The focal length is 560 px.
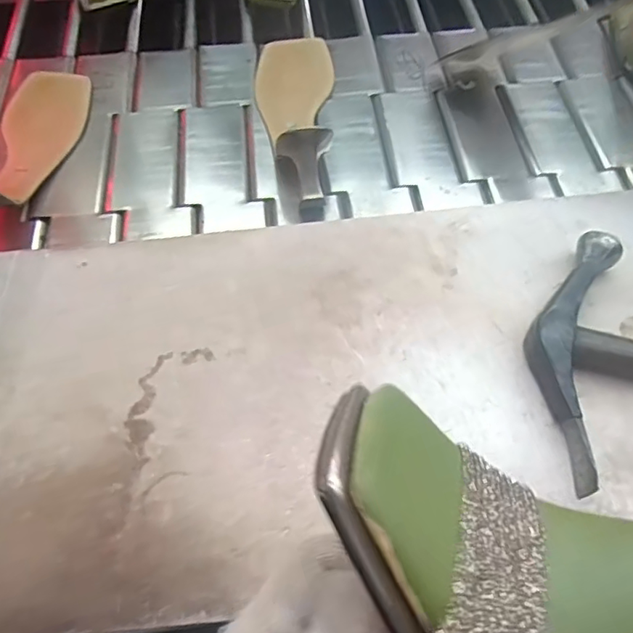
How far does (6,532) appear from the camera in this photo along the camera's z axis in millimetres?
302

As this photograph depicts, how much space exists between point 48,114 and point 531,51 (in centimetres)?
50.1

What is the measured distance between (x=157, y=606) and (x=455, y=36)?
606 mm

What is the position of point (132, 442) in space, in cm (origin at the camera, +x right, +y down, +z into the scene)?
(-10.7, 7.3, 32.6)

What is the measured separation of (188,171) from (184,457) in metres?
0.285

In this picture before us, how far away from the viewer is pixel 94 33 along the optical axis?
971 mm

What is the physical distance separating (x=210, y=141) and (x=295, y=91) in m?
0.102

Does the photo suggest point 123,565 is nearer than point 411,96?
Yes

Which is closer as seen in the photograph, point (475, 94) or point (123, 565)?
point (123, 565)

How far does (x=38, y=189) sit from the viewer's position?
49.2 cm

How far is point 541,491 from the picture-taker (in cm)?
31.6

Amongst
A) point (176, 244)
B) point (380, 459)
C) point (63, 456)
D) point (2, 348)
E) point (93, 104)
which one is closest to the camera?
point (380, 459)

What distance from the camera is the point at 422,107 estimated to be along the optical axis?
0.554 meters

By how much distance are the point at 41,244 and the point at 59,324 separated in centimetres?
13.5

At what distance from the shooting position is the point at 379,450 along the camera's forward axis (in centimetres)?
17.8

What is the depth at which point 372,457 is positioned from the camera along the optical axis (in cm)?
17.4

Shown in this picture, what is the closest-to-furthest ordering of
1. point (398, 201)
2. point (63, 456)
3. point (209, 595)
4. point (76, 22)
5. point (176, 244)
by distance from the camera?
point (209, 595) → point (63, 456) → point (176, 244) → point (398, 201) → point (76, 22)

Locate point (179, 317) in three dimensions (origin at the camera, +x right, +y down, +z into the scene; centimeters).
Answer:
(-8.9, 0.1, 36.7)

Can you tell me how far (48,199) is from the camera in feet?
1.611

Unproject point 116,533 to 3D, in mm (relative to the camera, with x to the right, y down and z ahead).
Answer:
(-107, 116, 301)

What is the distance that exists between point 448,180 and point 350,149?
9.5 centimetres

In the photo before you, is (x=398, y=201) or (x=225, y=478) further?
(x=398, y=201)

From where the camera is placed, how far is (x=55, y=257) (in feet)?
1.305
